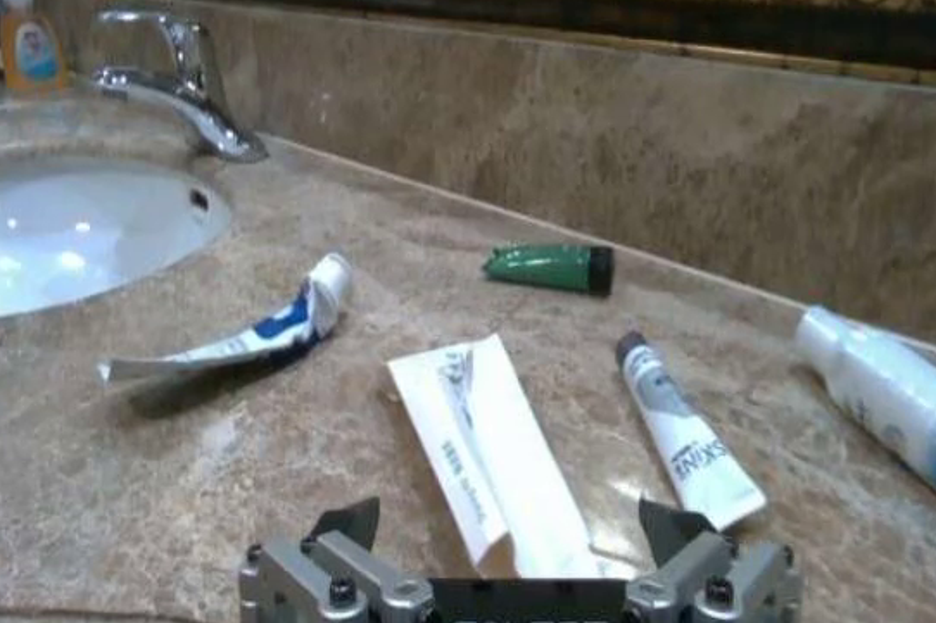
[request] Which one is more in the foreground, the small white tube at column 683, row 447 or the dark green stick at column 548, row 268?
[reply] The small white tube
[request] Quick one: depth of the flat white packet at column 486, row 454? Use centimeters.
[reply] Approximately 27.3 centimeters
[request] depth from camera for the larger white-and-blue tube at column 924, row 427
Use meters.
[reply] Approximately 0.272 meters
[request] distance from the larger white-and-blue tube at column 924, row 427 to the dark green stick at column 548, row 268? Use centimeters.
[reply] Approximately 24.1 centimeters
